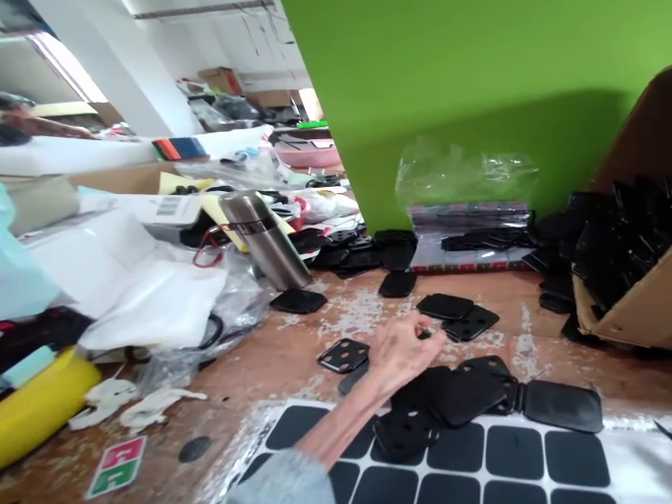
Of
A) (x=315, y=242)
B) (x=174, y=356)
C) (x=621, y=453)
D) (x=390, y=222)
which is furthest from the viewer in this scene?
(x=315, y=242)

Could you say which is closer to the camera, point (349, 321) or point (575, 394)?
point (575, 394)

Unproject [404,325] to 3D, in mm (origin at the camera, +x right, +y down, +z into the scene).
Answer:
(74, 108, 351)

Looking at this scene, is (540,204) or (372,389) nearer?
(372,389)

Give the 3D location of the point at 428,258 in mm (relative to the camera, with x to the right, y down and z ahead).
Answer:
(170, 16, 594)

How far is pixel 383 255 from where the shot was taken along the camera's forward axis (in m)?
0.675

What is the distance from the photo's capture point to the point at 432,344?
1.058 feet

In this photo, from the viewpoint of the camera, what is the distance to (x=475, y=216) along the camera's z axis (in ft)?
1.984

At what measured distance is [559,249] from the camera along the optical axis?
0.491 metres

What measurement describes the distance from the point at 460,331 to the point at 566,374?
0.515 feet

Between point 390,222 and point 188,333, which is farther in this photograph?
point 390,222

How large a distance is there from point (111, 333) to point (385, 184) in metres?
0.500

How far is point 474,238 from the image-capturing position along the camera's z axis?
59.1 centimetres

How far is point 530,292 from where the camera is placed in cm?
46.5

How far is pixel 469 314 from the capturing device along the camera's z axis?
17.83 inches

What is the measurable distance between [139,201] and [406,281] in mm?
515

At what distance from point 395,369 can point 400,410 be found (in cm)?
10.6

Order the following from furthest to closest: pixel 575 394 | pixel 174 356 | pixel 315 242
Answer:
pixel 315 242 > pixel 174 356 > pixel 575 394

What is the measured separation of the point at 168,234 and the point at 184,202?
3.23 inches

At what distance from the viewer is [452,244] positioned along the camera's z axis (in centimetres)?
59.9

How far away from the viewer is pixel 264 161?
127.7cm

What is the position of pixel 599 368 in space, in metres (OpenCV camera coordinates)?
(0.315, 0.194, 0.309)

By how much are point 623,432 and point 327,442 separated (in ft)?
0.941
